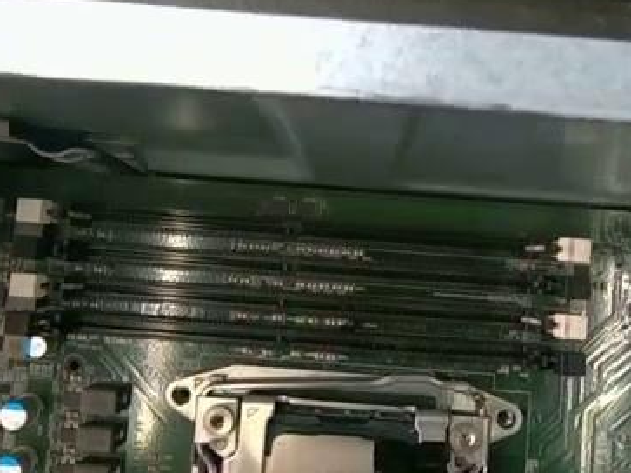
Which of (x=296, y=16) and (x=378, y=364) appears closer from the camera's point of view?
(x=296, y=16)

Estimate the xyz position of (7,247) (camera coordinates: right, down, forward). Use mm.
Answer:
(-90, 3, 208)

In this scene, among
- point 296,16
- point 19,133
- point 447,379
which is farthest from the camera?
point 447,379

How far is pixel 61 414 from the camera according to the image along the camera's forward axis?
206 mm

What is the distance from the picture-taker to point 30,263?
0.19 m

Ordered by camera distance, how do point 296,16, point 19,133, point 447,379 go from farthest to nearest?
point 447,379 → point 19,133 → point 296,16

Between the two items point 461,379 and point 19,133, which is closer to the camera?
point 19,133

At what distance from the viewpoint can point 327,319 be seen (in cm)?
20.1

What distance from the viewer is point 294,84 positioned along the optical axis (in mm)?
55

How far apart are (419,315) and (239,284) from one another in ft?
0.17

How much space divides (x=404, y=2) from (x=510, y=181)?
0.13 m

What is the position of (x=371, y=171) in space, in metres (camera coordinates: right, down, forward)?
(0.014, -0.017, 0.176)

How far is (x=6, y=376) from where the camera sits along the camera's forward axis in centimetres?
20.7

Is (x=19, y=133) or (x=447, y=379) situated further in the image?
(x=447, y=379)

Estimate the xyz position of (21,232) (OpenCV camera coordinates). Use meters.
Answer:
(-0.080, -0.001, 0.194)

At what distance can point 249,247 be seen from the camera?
0.20m

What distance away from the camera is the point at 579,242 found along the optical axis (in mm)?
181

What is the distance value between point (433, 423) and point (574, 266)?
0.06 metres

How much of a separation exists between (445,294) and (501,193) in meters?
0.03

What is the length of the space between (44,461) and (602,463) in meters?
0.16

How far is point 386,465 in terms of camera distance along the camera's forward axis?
14.3 cm

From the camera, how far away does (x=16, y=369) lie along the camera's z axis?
207 millimetres

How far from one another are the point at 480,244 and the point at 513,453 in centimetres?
6.1
